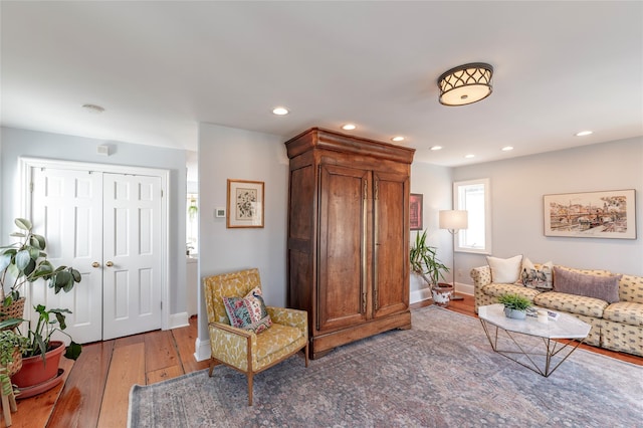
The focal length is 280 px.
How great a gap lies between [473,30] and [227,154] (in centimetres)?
238

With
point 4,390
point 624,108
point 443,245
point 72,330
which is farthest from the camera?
point 443,245

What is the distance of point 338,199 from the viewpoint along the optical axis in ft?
9.95

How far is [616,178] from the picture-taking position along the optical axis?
3.54 metres

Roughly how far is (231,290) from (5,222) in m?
2.44

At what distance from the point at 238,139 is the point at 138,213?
66.5 inches

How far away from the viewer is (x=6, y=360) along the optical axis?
1927mm

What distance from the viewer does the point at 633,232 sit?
11.1ft

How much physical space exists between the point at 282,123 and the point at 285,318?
196cm

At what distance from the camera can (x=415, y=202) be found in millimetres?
4852

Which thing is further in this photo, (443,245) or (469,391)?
(443,245)

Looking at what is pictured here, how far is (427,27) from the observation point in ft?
4.63

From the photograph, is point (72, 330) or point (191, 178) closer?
point (72, 330)

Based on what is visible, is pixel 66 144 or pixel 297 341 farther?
pixel 66 144

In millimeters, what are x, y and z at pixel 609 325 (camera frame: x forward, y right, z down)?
(2955, 3061, 1181)

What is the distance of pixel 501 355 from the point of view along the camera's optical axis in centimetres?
284

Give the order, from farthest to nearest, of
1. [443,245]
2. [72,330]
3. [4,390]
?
[443,245] → [72,330] → [4,390]

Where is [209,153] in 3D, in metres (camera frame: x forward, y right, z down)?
(2.87, -1.16, -0.63)

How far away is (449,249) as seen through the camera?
5.32 meters

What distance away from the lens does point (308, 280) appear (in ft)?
9.57

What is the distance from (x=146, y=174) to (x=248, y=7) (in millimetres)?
2971

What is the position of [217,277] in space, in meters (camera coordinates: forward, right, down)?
(2.70, -1.01, 0.62)

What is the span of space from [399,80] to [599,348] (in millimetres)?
3614
